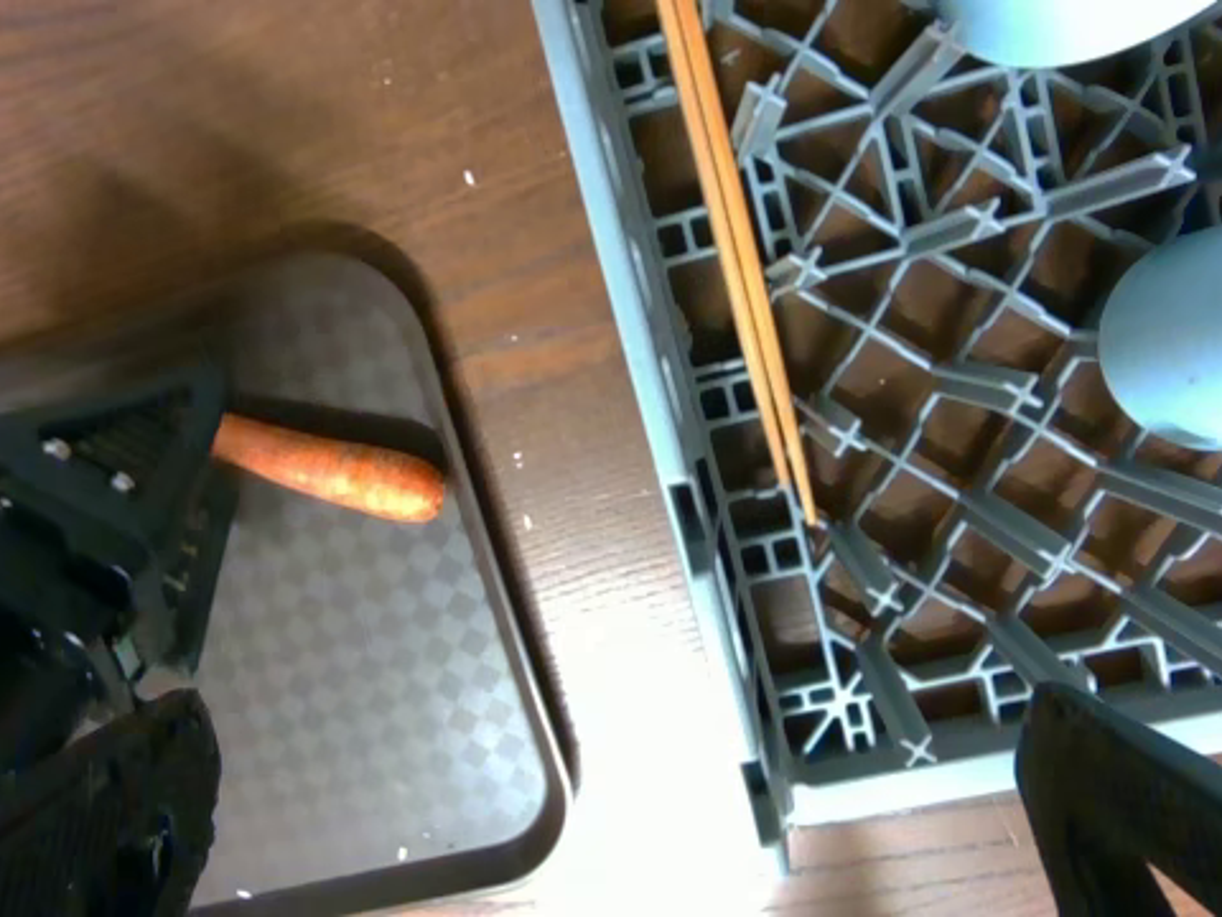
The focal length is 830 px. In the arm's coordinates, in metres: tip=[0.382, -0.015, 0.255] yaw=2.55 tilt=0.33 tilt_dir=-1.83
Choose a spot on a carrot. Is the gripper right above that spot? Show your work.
Carrot: at (365, 480)
Spot straight below the gripper: (659, 505)
Gap right in the picture ≈ -0.127 m
Gap up in the picture ≈ -0.006 m, after correcting for the viewing angle (in raw pixels, the point is above the landing spot)
Picture right, in the arm's axes = (cos(yaw), sin(yaw)) = (cos(2.55), sin(2.55)) = (-0.830, 0.558)
Picture up, in the arm's axes = (-sin(yaw), cos(yaw)) = (-0.558, -0.830)
Move = gap right × picture right + gap up × picture up = -0.127 × (-0.830, 0.558) + (-0.006) × (-0.558, -0.830) = (0.109, -0.066) m
Target = tip + move = (0.382, -0.015) + (0.109, -0.066) = (0.491, -0.081) m
Length of the move = √(0.109² + (-0.066)²) = 0.127 m
Lined up (within 0.02 m)? 0.127 ≥ 0.02, so no
